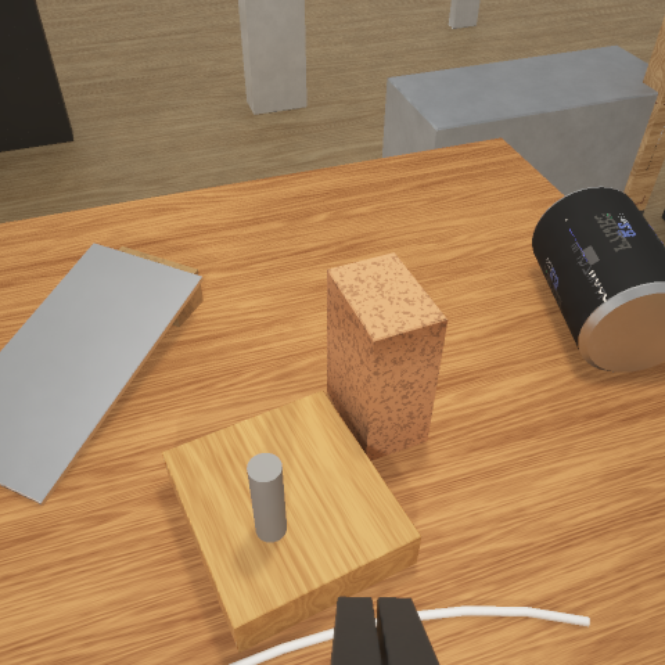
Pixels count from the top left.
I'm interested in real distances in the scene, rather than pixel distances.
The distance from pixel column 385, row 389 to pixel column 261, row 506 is 9 centimeters.
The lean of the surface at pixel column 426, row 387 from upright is 0°.
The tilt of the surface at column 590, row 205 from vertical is 72°.
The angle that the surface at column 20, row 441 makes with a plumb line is 79°.
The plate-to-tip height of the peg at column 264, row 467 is 5 centimeters.
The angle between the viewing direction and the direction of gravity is 46°.
